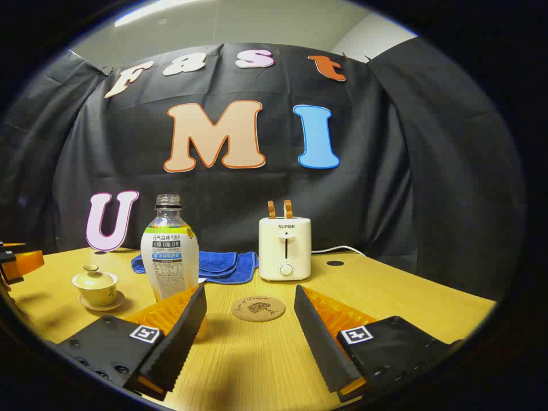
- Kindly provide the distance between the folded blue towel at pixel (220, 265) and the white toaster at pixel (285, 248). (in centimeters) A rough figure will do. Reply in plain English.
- The white toaster at pixel (285, 248) lies at a distance from the folded blue towel at pixel (220, 265) of about 20 cm.
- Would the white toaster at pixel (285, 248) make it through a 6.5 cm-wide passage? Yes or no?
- No.
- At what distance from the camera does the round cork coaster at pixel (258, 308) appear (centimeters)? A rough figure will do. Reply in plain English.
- Measured from the camera, the round cork coaster at pixel (258, 308) is 28 cm away.
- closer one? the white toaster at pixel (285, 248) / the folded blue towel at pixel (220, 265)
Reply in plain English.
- Between the folded blue towel at pixel (220, 265) and the white toaster at pixel (285, 248), the nearer to the camera turns out to be the white toaster.
